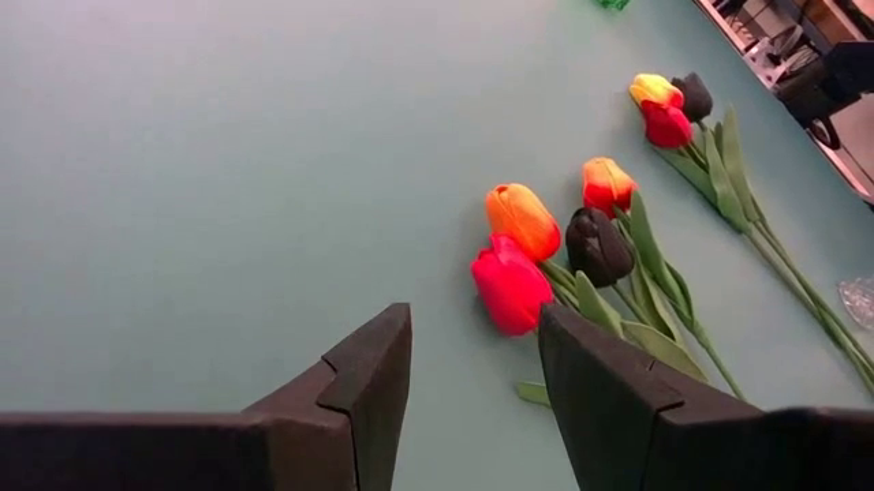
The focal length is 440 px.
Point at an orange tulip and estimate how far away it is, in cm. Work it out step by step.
Position in the image: (520, 218)
Edge pixels: (488, 195), (559, 244)
Size in the image = √((559 − 488)² + (244 − 195)²) = 86 px
True size ≈ 4.4 cm
Depth = focal length × true size / size in the image = 440 × 4.4 / 86 = 22.5 cm
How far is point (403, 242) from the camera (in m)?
0.22
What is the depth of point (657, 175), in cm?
35.9
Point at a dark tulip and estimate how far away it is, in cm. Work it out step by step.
Position in the image: (598, 251)
Edge pixels: (572, 219), (617, 279)
Size in the image = √((617 − 572)² + (279 − 219)²) = 75 px
True size ≈ 4.2 cm
Depth = focal length × true size / size in the image = 440 × 4.2 / 75 = 24.6 cm
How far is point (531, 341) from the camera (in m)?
0.23
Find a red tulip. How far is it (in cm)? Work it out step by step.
Position in the image: (514, 288)
Edge pixels: (484, 306), (533, 264)
Size in the image = √((533 − 484)² + (306 − 264)²) = 65 px
True size ≈ 3.1 cm
Depth = focal length × true size / size in the image = 440 × 3.1 / 65 = 21.0 cm
